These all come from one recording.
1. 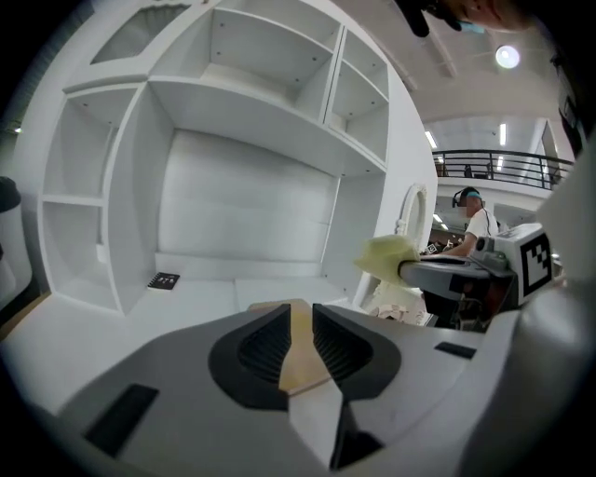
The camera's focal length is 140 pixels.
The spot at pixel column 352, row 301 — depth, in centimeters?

About 50.3 cm.

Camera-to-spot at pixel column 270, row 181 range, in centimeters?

About 51.6 cm.

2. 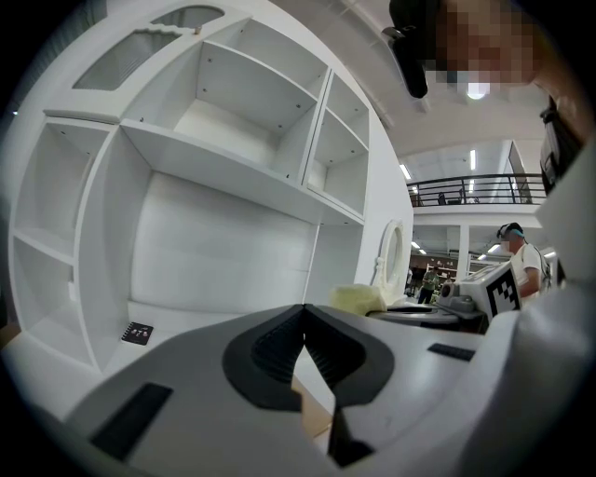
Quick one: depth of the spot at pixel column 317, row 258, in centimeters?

About 64.9 cm.

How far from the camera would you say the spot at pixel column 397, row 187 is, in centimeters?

About 142.2 cm.

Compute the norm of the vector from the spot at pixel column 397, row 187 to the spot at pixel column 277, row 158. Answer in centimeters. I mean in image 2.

About 158.1 cm.

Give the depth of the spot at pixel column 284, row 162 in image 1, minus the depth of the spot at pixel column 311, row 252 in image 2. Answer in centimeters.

-16.9 cm.

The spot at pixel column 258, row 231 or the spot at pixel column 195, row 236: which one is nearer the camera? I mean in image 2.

The spot at pixel column 195, row 236.

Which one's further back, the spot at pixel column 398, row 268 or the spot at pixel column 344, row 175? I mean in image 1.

The spot at pixel column 344, row 175.

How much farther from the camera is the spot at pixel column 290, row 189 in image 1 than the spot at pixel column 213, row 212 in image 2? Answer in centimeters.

12.2 cm.

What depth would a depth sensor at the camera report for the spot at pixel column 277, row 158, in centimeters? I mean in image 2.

About 48.1 cm.

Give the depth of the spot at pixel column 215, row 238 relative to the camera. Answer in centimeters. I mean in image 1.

About 46.8 cm.

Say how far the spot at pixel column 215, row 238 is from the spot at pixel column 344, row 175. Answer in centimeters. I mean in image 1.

About 58.8 cm.

